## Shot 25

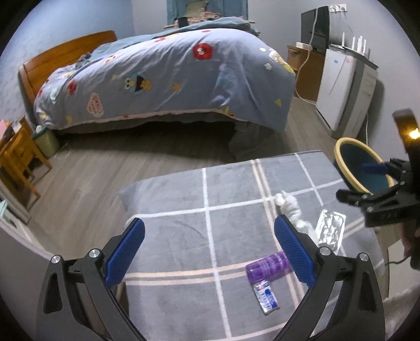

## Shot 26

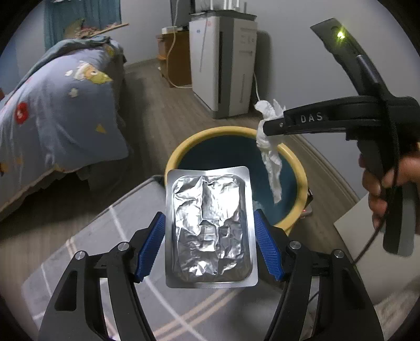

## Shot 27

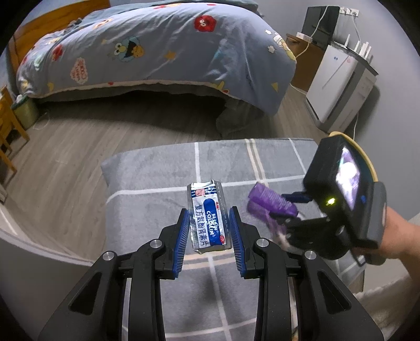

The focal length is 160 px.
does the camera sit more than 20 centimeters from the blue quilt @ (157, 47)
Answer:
yes
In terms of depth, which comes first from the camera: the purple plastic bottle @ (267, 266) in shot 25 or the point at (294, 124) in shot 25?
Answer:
the purple plastic bottle @ (267, 266) in shot 25
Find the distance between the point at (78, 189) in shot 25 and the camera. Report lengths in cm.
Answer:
roughly 64.1 centimeters
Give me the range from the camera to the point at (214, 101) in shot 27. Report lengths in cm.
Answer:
roughly 84.1 centimeters
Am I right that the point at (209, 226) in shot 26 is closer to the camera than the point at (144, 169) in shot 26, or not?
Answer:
yes
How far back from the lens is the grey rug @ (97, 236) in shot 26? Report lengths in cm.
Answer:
roughly 22.5 centimeters
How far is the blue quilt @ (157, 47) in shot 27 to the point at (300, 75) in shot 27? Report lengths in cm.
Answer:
roughly 130.2 centimeters
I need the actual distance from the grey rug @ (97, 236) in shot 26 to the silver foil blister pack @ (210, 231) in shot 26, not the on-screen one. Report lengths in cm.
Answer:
roughly 25.1 centimeters
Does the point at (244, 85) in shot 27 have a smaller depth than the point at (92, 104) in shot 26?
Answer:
no
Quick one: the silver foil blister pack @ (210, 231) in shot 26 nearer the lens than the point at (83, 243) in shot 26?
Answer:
yes
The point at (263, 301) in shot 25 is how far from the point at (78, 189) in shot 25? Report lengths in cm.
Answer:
roughly 91.1 centimeters
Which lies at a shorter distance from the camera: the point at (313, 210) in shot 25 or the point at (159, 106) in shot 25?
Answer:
the point at (313, 210) in shot 25
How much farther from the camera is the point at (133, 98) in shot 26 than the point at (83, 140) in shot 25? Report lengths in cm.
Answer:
15.5 centimeters
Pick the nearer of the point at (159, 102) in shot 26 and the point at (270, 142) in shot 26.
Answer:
the point at (270, 142) in shot 26
